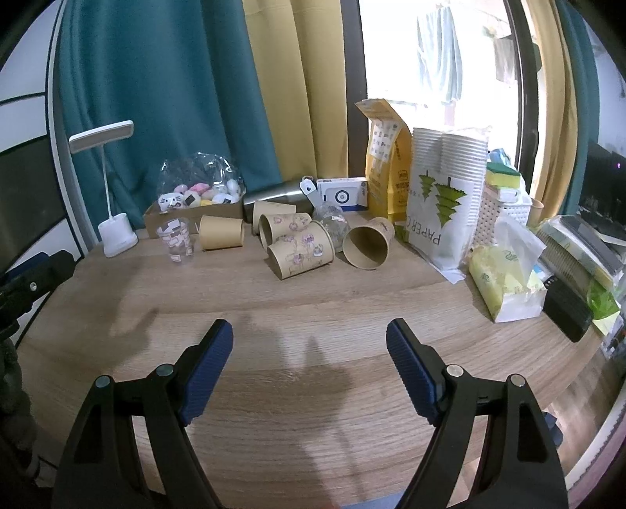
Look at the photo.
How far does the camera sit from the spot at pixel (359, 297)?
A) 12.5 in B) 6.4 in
A)

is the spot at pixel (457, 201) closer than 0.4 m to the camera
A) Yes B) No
A)

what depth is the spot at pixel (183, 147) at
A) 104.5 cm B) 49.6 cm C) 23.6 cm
B)

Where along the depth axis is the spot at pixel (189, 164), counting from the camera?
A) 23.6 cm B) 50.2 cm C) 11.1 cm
B)

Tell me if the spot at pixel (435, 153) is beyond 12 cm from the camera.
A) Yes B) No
A)

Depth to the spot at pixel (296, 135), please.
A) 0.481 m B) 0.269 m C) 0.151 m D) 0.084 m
A)

